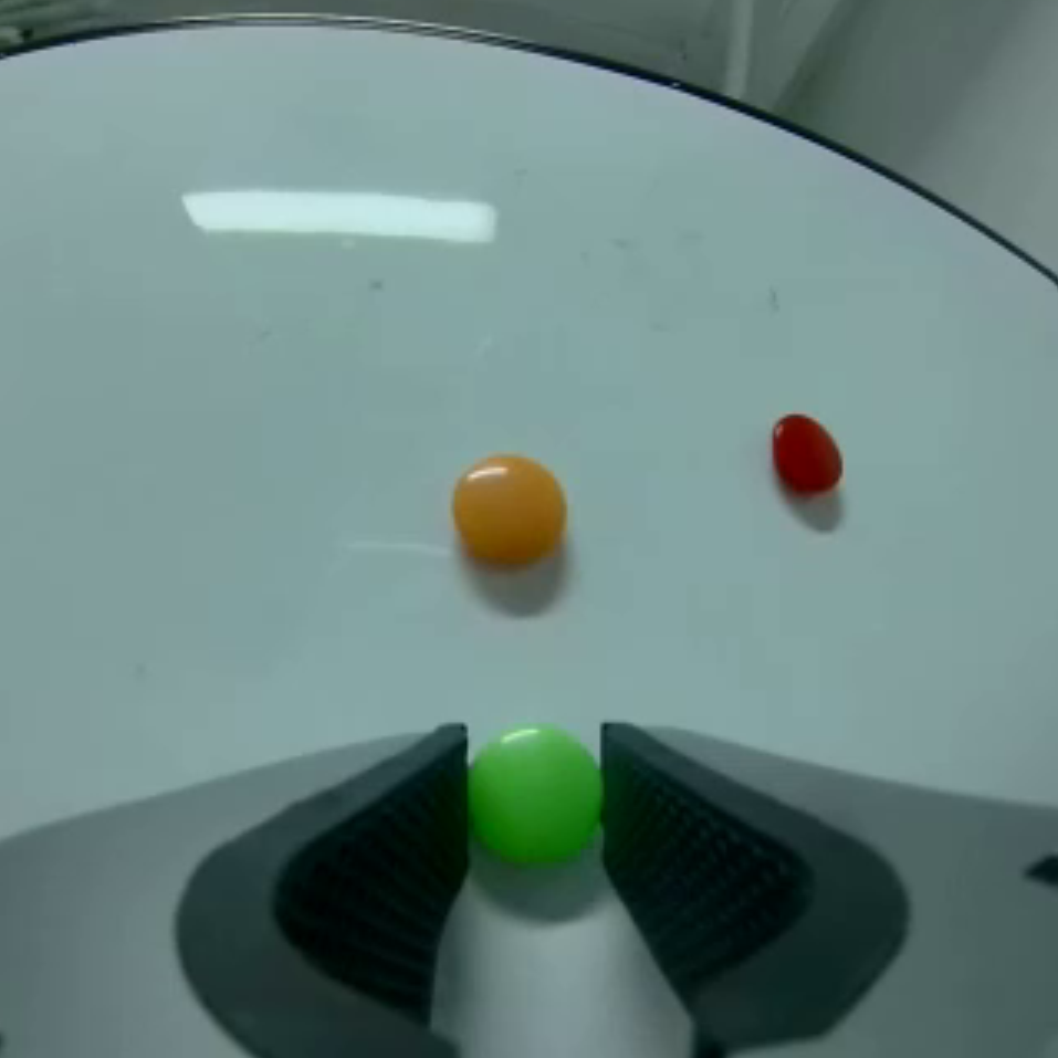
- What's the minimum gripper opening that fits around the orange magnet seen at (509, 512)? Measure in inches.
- About 1.1 in across.
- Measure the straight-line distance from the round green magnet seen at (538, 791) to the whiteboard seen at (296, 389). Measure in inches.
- I get 4.8 in.
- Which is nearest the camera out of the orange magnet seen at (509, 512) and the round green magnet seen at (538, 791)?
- I'd say the round green magnet.
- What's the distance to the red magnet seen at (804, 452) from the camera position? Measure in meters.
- I'd say 0.154 m.
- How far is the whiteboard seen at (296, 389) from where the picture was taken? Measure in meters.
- That's 0.134 m.
